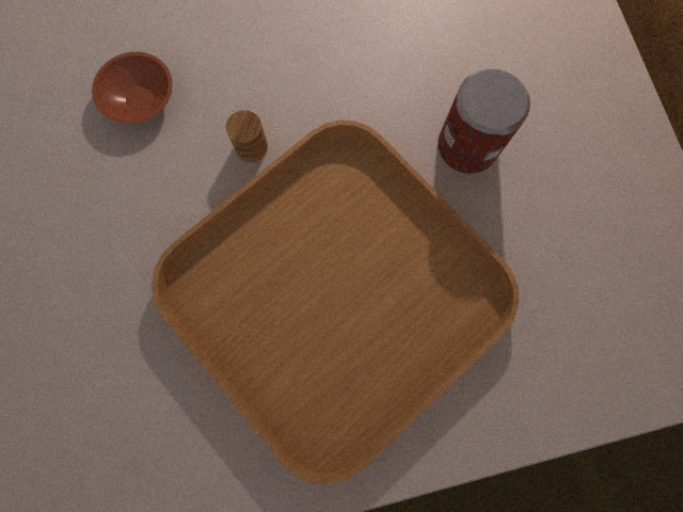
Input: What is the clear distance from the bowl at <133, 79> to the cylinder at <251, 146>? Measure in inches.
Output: 3.4
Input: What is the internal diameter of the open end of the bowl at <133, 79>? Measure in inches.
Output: 3.4
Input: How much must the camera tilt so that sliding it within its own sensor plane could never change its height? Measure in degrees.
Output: 13
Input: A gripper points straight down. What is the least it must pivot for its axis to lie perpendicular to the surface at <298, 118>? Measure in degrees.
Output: 0
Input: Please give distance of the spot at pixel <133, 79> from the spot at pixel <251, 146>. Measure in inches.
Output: 7.5
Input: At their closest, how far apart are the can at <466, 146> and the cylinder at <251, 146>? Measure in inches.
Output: 8.1
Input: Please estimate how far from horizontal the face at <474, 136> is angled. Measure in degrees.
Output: 90
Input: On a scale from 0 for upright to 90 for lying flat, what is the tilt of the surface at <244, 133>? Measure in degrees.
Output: 90
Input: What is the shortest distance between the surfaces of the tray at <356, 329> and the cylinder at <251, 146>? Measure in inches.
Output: 1.0
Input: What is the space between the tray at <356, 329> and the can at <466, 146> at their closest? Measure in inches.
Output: 1.8
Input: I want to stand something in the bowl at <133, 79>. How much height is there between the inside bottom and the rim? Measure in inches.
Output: 0.9
